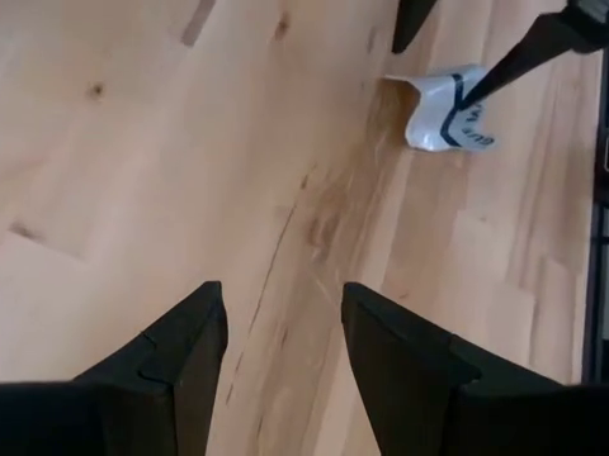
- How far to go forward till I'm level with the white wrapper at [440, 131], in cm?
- 22.3 centimeters.
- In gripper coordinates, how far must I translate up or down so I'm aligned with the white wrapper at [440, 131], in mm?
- 21 millimeters up.
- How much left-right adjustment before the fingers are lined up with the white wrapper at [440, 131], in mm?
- 136 millimeters right.
